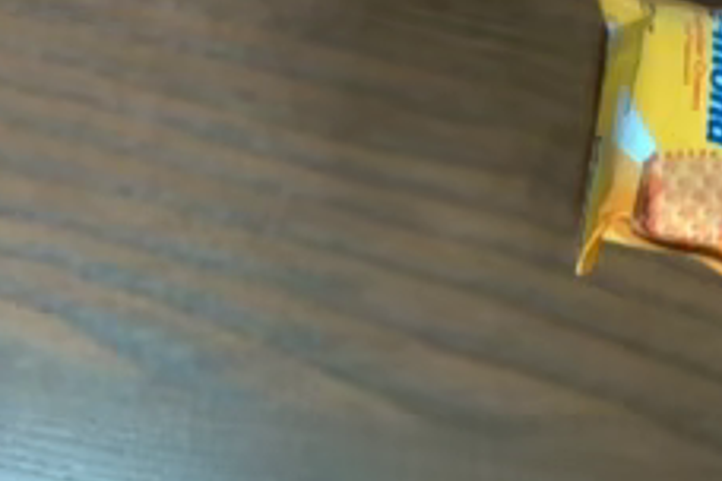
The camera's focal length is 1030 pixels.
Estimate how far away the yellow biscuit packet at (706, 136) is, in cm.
24.1
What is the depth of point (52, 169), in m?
0.263
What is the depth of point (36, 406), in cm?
26.9
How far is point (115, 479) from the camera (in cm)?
27.3
